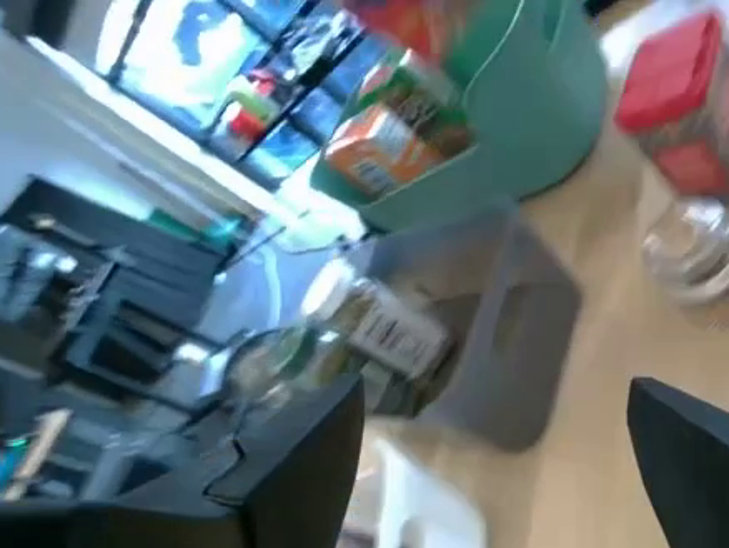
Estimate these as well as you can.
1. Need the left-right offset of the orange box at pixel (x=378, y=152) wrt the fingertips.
Should be 6.9 centimeters left.
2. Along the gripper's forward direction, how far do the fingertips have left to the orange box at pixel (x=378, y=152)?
About 39.2 centimeters, forward only.
